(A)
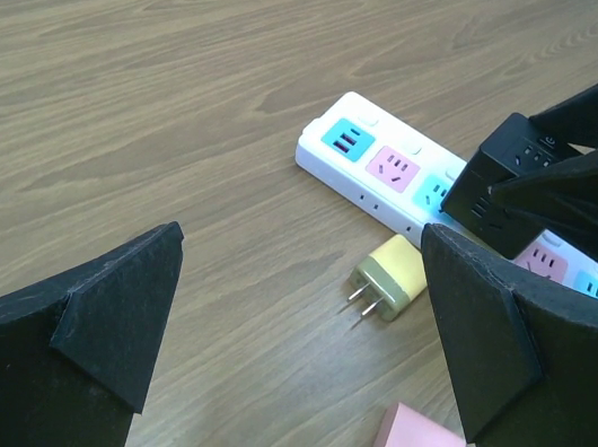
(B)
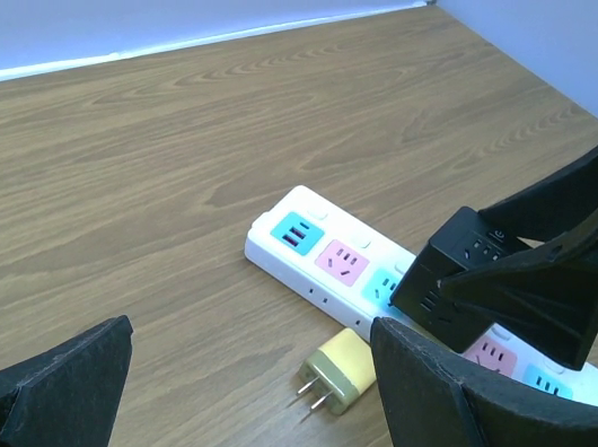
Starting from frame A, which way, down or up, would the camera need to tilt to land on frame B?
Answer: Up.
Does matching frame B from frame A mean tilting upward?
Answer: Yes.
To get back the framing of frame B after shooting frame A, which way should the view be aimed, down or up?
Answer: Up.
